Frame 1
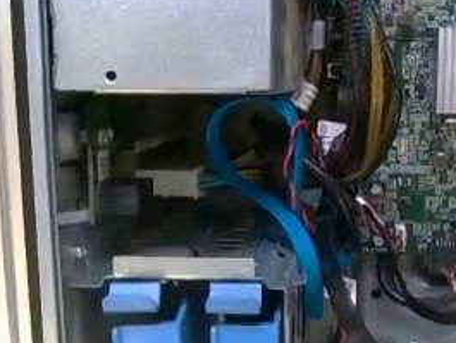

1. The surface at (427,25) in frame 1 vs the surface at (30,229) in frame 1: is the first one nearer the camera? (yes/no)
no
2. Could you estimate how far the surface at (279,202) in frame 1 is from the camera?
26.0 cm
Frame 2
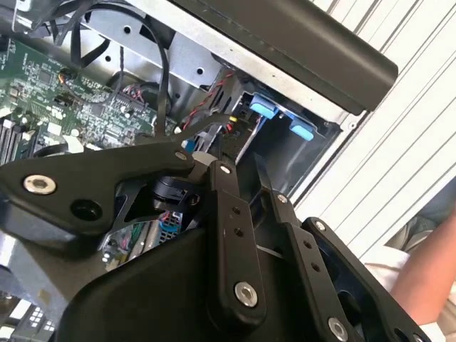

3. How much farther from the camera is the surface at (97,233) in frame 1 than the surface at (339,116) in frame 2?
5.9 cm
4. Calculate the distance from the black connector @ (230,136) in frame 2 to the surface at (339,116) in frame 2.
7.0 cm
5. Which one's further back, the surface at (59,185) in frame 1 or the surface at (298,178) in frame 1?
the surface at (298,178) in frame 1
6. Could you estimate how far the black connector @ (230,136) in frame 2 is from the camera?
18.5 cm
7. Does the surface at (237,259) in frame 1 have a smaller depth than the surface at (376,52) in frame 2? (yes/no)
no
